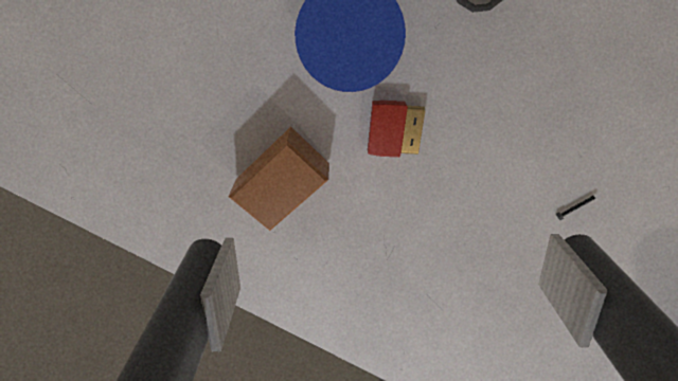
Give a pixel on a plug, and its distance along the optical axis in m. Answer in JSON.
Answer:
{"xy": [395, 128], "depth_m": 0.232}

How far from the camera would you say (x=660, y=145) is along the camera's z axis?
247mm

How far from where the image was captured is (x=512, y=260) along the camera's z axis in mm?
283

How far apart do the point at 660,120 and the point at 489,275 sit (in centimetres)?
13.3

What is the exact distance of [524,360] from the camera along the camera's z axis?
32.5 cm

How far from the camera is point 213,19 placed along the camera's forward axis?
0.21 metres

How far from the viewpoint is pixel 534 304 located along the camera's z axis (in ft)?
0.98

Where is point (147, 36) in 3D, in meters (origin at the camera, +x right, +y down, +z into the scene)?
(-0.096, -0.077, 0.216)

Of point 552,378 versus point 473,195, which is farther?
point 552,378

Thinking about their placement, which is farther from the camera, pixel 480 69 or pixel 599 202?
pixel 599 202

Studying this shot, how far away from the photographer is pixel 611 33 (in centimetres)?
21.9

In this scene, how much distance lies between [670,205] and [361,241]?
19.0 cm

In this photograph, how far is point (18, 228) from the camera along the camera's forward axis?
0.61 m

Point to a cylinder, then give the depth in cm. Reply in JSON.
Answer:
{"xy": [350, 41], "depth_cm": 16.3}

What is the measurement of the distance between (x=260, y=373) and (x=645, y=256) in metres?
0.56

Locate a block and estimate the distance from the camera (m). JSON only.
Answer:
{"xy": [280, 179], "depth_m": 0.226}

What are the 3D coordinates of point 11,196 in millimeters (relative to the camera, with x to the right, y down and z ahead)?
(-487, 9, 642)

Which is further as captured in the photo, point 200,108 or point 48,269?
point 48,269

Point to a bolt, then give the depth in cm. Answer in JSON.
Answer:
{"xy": [574, 207], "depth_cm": 26.1}

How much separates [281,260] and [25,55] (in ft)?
0.58

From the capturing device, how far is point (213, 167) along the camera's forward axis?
250mm
